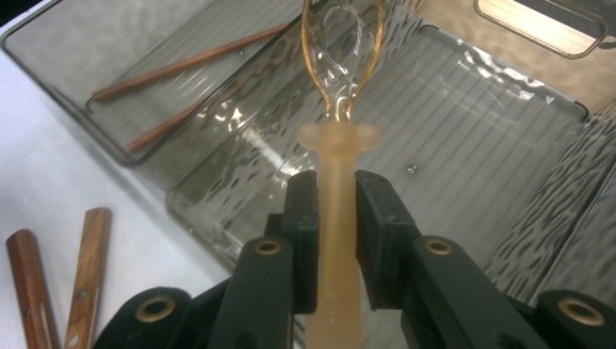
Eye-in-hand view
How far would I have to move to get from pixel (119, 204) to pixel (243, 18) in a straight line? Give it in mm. 203
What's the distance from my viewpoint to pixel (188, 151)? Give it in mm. 183
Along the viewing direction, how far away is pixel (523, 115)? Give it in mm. 242
